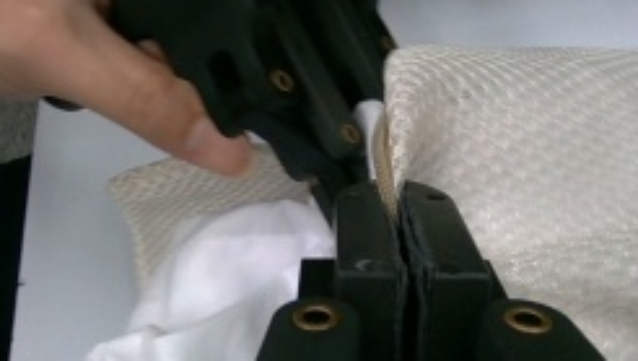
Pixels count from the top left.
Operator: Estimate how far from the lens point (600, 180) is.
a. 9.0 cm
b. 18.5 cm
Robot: b
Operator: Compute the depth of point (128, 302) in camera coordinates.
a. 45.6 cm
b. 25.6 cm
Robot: b
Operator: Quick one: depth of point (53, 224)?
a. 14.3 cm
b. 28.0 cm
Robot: b
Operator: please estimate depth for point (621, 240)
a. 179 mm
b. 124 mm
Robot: a
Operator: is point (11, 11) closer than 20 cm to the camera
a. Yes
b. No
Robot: a
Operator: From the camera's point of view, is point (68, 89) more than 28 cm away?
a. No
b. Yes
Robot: a
